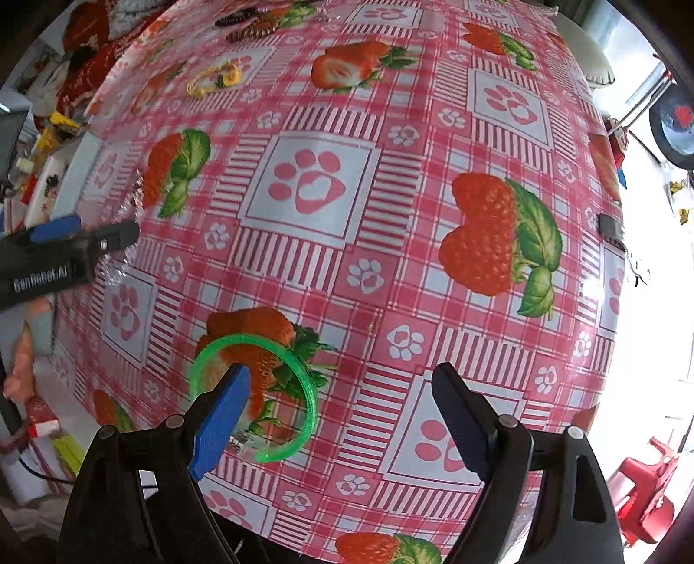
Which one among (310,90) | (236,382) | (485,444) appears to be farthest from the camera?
(310,90)

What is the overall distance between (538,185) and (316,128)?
15.4 cm

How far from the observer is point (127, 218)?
169 mm

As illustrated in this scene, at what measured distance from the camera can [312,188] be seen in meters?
0.147

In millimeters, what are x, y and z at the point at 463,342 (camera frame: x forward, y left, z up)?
(131, -66, -25)

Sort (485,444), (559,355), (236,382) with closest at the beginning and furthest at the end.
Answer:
(485,444)
(236,382)
(559,355)

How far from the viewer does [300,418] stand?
0.139 meters

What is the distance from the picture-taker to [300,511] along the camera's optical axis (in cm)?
13.3

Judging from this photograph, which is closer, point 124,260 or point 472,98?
point 472,98

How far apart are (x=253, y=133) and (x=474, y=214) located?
15.7 cm

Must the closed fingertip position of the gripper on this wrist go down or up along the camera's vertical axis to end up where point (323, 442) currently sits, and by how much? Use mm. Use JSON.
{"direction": "down", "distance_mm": 47}

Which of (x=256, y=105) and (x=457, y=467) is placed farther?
(x=256, y=105)

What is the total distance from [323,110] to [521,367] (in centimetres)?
20.7

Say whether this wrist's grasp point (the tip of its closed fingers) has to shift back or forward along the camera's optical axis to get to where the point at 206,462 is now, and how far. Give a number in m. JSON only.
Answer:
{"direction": "back", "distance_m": 0.064}

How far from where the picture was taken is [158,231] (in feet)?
0.531

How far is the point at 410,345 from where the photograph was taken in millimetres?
134

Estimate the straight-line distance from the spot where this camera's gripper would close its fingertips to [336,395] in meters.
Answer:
0.019

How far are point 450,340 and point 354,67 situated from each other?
21.2cm

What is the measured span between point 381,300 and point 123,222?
171mm

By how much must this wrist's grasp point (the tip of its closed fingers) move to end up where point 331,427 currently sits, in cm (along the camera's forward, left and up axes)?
(0.7, 0.6, -3.7)

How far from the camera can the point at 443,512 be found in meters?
0.122

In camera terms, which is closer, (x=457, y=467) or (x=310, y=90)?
(x=457, y=467)

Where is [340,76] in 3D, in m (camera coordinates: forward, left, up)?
(0.154, 0.000, 0.170)

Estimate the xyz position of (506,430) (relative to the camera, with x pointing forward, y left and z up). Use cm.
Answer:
(6.4, -5.2, -4.2)

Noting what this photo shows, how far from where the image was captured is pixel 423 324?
0.134 m

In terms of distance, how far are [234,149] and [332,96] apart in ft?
0.265

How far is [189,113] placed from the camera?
172 millimetres
